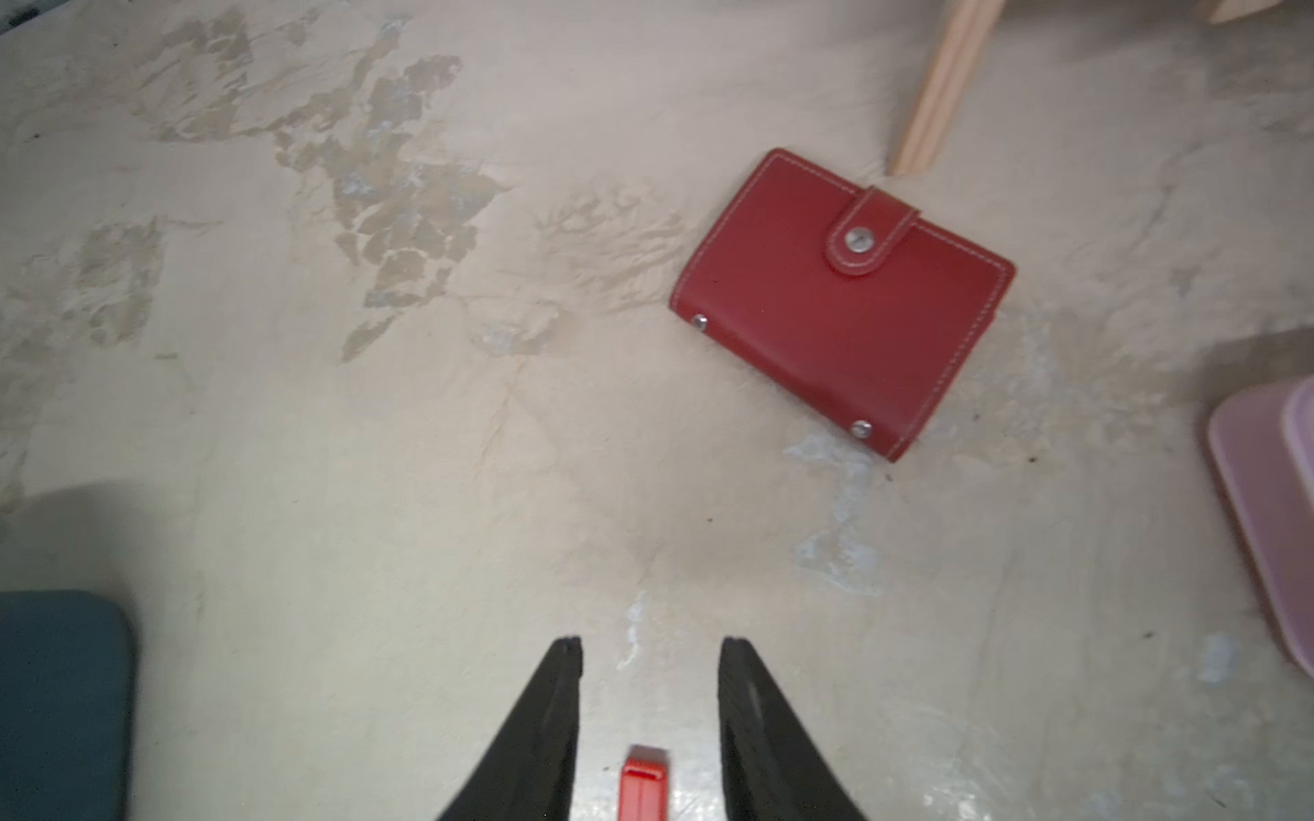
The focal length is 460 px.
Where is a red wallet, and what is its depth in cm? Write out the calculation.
Pixel: (846, 295)
Endpoints: (720, 215), (959, 367)
Size in the image = √((959 − 720)² + (367 − 215)²) = 283 px
Actual size ≈ 10.5 cm
Distance from the camera = focal length × actual size / size in the image = 460 × 10.5 / 283 = 17.1 cm
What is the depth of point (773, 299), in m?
0.182
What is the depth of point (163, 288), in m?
0.287
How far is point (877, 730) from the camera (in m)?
0.162
